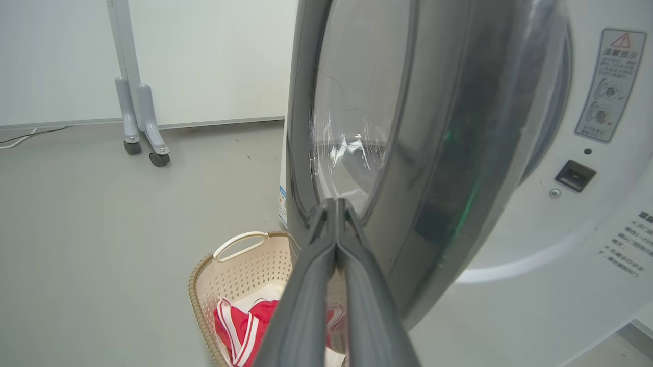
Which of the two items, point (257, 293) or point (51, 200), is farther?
point (51, 200)

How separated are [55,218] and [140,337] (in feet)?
1.437

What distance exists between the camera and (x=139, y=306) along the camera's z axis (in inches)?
18.43

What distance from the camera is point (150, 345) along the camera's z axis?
0.417 metres

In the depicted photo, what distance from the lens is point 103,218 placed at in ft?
2.067

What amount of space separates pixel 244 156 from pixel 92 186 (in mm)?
505

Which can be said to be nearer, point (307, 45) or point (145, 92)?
point (307, 45)

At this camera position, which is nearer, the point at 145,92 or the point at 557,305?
the point at 557,305

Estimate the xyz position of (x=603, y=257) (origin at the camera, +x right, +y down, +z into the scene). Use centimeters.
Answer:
(21.5, 4.2, 18.1)

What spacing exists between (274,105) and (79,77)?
2.232 feet

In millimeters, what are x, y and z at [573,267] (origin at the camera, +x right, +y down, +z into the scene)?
(206, 54, 199)

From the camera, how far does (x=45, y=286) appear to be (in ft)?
1.496

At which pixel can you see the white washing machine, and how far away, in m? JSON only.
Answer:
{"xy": [576, 218], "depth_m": 0.197}

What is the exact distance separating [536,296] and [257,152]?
1.056 metres

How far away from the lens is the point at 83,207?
64.6 centimetres

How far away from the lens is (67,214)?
615 millimetres

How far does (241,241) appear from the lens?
0.480 metres

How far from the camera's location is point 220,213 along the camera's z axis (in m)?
0.745
